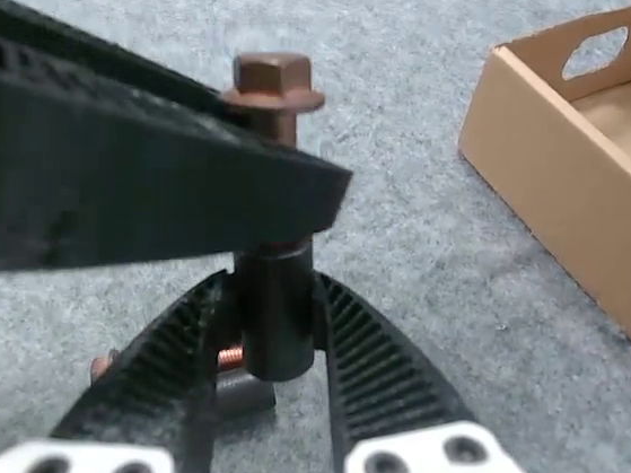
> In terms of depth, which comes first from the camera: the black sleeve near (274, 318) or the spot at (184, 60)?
The black sleeve near (274, 318)
